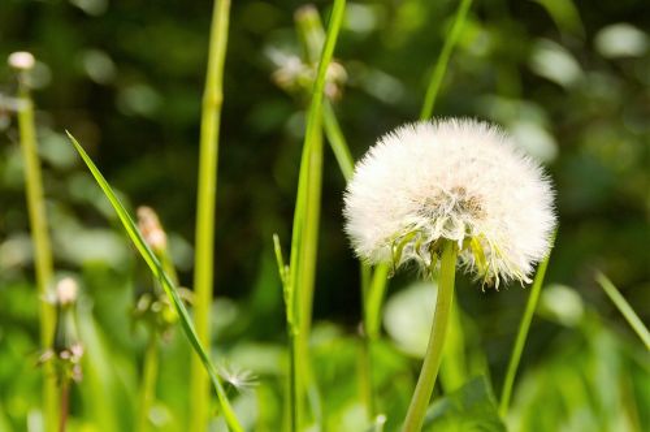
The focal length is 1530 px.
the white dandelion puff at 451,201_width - 4.4 centimeters.
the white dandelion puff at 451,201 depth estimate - 32.5 centimeters.
